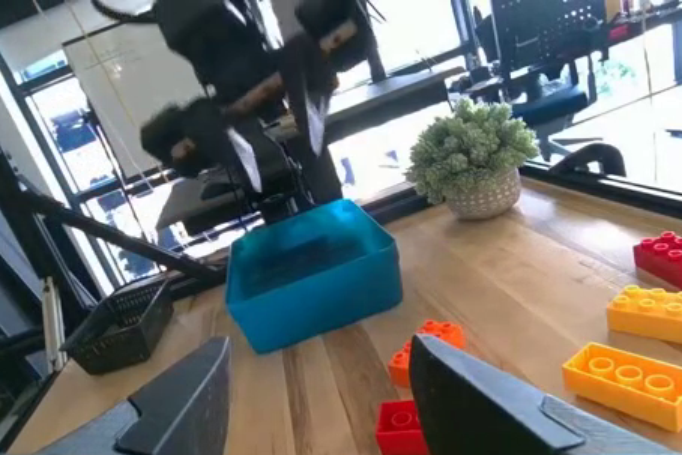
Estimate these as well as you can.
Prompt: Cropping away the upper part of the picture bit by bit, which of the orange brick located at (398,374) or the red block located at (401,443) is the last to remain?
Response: The red block.

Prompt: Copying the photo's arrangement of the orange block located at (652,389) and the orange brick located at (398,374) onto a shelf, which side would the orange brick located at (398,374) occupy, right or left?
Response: Left.

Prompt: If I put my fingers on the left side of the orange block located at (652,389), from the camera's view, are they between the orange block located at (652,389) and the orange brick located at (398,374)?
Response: Yes.

